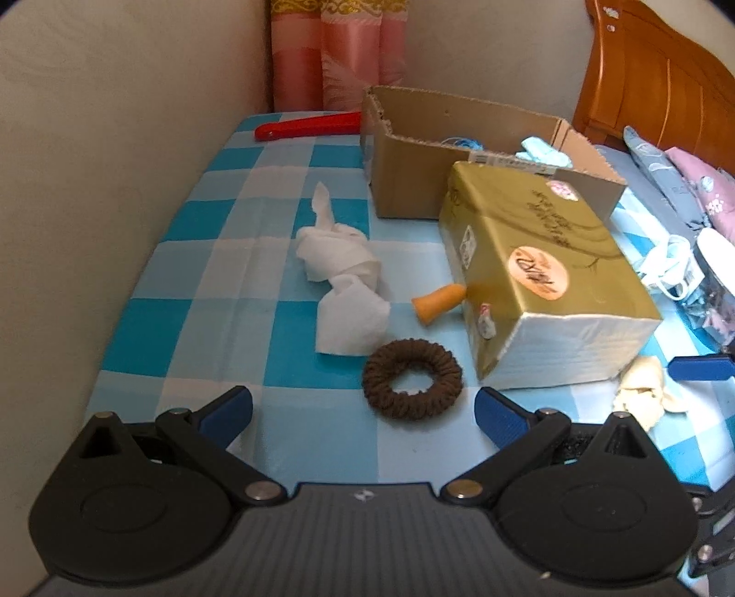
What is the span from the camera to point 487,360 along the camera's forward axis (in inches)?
5.94

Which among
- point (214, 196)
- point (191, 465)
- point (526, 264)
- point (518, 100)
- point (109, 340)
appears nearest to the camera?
point (191, 465)

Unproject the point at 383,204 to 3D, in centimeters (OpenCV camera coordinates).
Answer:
(1.5, -7.6, 24.2)

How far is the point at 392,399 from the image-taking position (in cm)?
14.7

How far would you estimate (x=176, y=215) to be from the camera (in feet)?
0.822

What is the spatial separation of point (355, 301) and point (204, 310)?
0.094 meters

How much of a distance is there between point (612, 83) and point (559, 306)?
115.9 centimetres

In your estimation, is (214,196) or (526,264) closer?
(526,264)

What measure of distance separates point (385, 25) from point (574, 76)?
2.890 feet

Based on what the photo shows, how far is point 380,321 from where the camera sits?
16.3 cm

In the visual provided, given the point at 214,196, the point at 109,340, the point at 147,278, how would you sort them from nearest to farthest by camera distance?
the point at 109,340 → the point at 147,278 → the point at 214,196

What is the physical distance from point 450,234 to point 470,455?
138mm

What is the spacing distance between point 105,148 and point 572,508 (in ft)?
0.842

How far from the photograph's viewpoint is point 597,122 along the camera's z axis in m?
0.794

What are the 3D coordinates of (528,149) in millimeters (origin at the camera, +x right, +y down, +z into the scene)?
(176, -171, 306)

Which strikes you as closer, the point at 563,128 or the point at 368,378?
the point at 368,378

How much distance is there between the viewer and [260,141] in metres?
0.349

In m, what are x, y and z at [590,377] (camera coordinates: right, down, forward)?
(0.129, 0.039, 0.160)

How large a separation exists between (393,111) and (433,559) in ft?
1.145

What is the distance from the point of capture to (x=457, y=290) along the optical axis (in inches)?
7.13

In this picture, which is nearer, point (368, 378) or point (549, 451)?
point (549, 451)

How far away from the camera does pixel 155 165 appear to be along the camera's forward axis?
0.210 meters

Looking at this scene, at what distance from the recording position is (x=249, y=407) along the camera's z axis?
135mm
